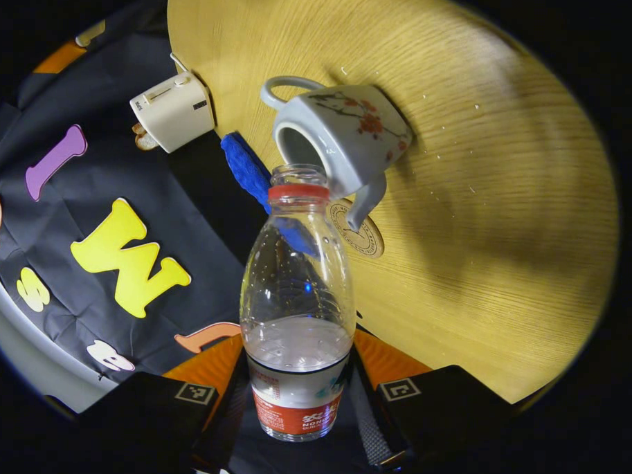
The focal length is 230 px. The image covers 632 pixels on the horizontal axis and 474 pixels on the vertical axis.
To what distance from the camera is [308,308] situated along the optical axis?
8.4 cm

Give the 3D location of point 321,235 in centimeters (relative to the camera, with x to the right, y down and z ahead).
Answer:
(0.2, -0.1, 9.2)

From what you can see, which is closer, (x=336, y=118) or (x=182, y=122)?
(x=336, y=118)

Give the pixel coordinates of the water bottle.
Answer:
(298, 311)

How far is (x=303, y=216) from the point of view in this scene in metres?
0.092

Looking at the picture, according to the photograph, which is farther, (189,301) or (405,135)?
(189,301)

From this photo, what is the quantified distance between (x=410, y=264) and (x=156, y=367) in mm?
983

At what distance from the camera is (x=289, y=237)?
88mm

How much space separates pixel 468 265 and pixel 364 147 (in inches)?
5.01

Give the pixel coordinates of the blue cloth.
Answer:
[246, 167]

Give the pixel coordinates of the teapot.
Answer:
(342, 137)

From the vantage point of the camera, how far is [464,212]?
0.380 feet

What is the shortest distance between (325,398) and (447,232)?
0.468 ft

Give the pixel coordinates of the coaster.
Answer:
[357, 228]

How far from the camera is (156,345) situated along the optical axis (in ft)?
1.762

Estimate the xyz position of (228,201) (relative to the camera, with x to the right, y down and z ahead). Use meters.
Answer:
(-0.228, -0.105, 0.531)

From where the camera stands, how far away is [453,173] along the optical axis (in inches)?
4.12

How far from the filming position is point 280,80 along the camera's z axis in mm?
98

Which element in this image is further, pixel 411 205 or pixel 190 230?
pixel 190 230

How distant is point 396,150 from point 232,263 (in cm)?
56.0

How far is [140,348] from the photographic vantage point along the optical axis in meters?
0.511
